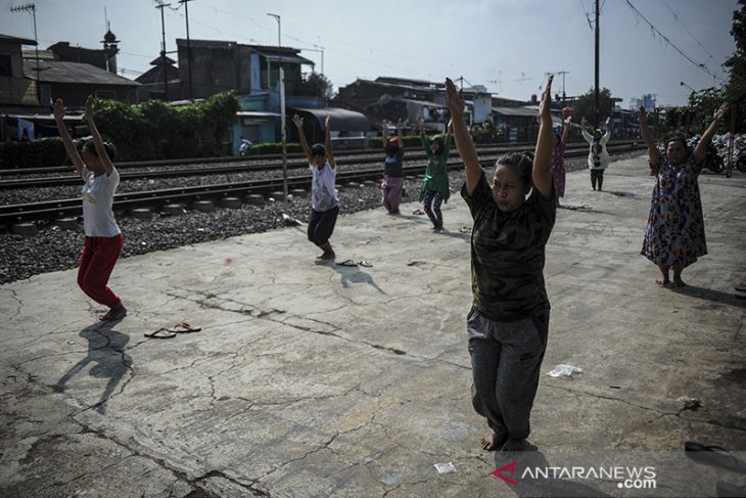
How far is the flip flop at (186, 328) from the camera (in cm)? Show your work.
Opposite edges: (171, 329), (201, 328)
True size ≈ 28.8 cm
Size in pixels = sqrt((201 - 171)^2 + (329 - 328)^2) = 30 px
Focal length ≈ 600 px
Distance = focal length * true size / size in pixels = 600 * 28.8 / 30 = 576.0 cm
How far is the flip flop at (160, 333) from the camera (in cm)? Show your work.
Opposite edges: (144, 334), (176, 334)
True size ≈ 30.1 cm
Size in pixels = 176 - 144 = 32 px
Distance = focal length * true size / size in pixels = 600 * 30.1 / 32 = 564.4 cm
